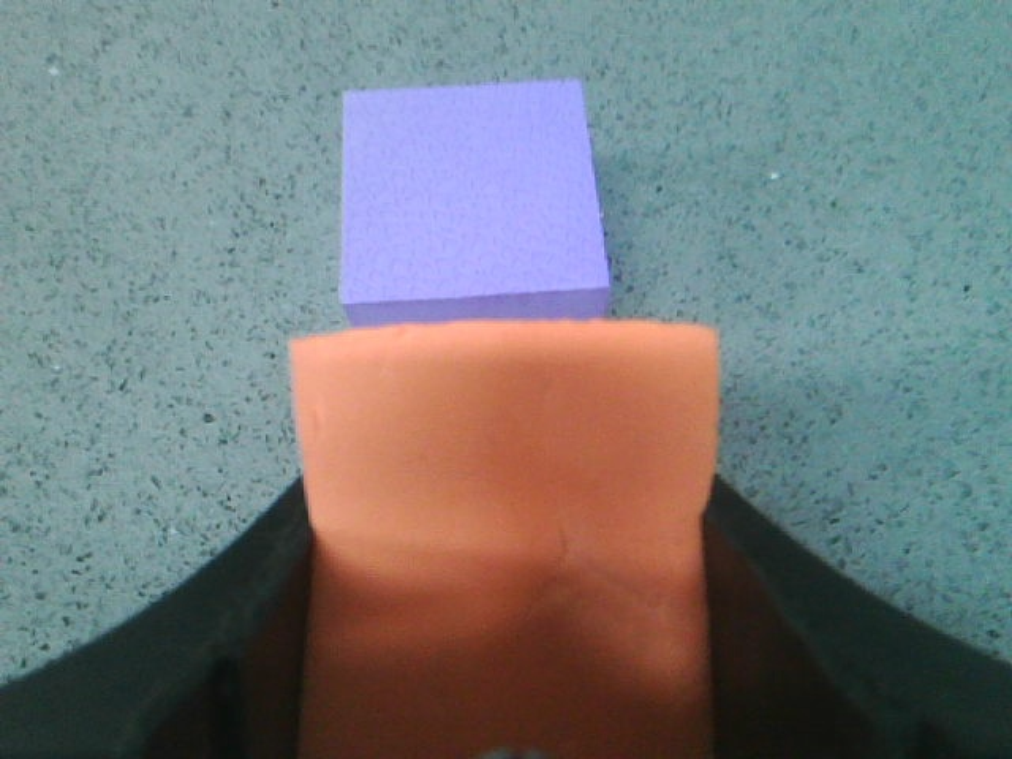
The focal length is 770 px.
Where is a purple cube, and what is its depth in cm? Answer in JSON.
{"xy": [472, 220], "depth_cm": 17.9}
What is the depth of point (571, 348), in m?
0.10
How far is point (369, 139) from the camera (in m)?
0.19
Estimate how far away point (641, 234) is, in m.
0.25
